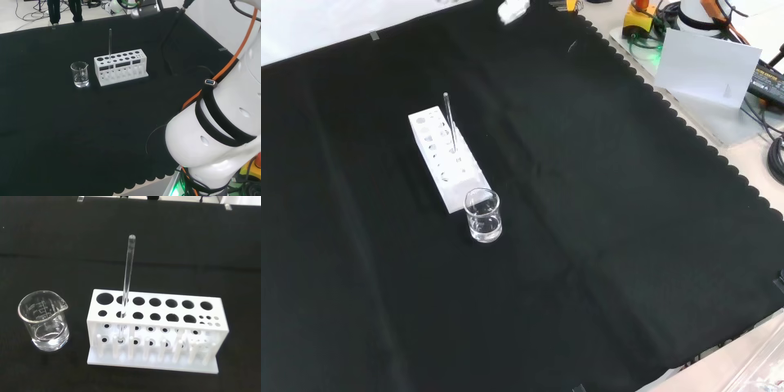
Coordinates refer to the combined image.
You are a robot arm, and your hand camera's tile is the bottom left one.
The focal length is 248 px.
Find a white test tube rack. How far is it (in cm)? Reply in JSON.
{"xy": [155, 330], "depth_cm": 49.0}
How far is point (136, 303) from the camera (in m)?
0.443
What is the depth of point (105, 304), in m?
0.437
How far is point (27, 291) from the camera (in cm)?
55.5
